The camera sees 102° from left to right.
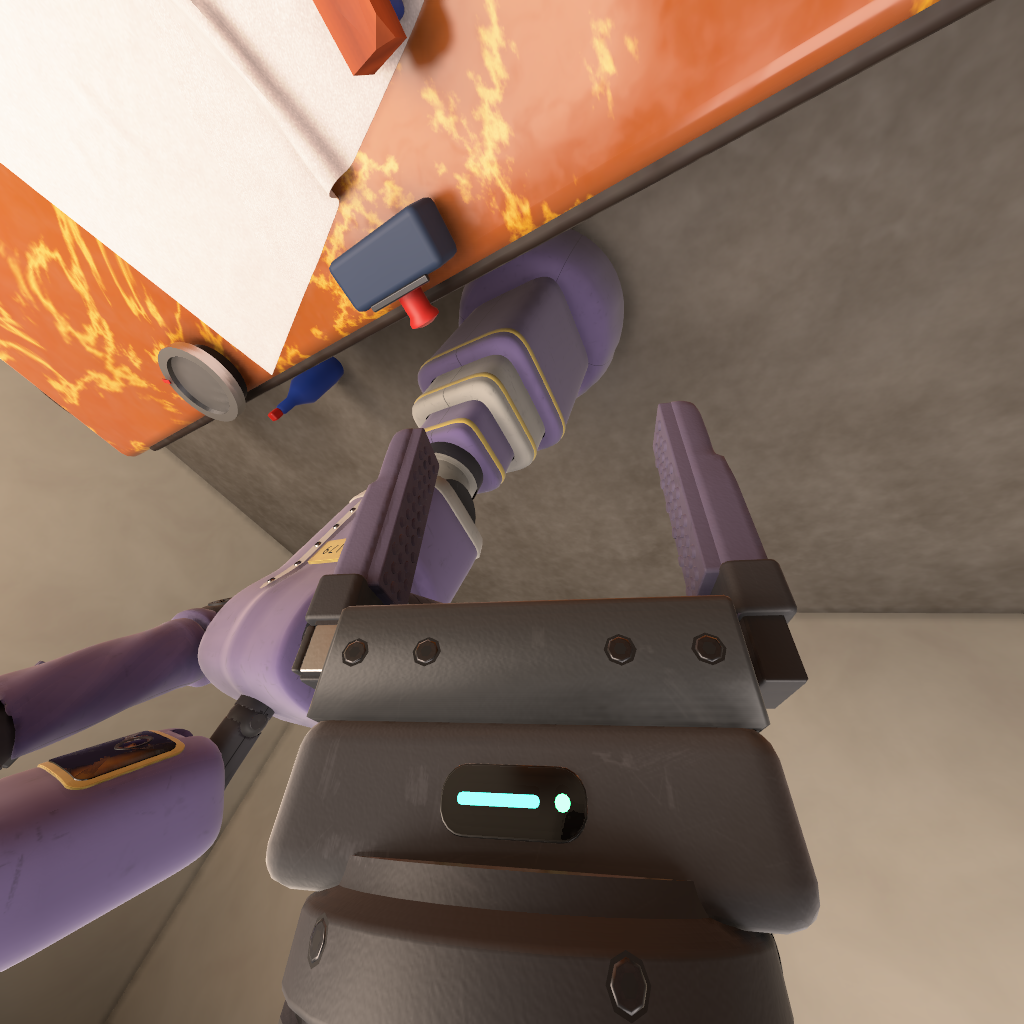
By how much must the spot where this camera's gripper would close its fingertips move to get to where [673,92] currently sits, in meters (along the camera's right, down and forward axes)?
(0.113, -0.291, 0.181)

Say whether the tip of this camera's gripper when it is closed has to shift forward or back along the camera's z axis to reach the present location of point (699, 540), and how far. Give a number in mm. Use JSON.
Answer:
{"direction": "back", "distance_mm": 42}

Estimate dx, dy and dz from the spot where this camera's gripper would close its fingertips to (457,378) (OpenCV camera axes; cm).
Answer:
(-10.9, -22.3, 63.3)

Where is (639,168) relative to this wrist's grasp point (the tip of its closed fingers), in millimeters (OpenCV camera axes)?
(101, -270, 224)

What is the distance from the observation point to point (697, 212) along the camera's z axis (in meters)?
0.930

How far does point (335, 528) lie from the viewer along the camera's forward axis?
555mm

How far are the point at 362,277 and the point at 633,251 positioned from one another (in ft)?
2.767

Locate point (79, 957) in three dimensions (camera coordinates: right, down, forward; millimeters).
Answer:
(-1984, 2043, 1893)

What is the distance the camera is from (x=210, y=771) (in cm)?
34.2

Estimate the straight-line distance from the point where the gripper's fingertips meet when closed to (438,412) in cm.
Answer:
67.5

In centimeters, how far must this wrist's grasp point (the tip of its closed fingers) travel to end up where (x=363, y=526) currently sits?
5.8

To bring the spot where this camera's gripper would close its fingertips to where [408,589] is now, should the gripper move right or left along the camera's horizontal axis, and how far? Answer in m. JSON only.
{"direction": "left", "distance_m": 0.035}

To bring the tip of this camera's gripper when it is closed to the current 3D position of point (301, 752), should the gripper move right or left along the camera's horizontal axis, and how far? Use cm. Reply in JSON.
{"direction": "left", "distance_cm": 4.0}

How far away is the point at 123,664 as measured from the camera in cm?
41.7

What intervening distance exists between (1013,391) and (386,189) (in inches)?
57.07

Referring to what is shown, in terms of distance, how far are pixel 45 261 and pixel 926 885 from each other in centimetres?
237.2

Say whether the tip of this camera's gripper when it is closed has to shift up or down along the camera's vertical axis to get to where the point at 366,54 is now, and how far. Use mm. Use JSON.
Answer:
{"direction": "up", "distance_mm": 305}

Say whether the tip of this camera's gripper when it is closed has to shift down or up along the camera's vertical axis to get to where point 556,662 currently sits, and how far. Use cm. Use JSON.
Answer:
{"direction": "down", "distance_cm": 4.7}

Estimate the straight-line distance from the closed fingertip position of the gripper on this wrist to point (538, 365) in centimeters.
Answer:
70.7

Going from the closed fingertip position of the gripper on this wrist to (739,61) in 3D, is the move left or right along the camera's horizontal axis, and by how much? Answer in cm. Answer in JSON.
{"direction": "right", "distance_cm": 15.1}
